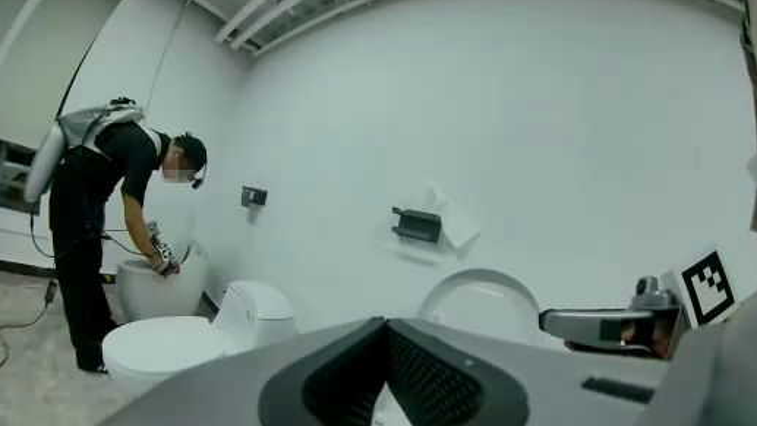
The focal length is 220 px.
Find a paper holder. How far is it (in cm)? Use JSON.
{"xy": [416, 227], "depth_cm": 84.5}
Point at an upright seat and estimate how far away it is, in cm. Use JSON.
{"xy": [482, 293], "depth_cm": 56.2}
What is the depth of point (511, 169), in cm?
73.7
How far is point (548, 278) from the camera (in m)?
0.61
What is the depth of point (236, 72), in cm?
205.9
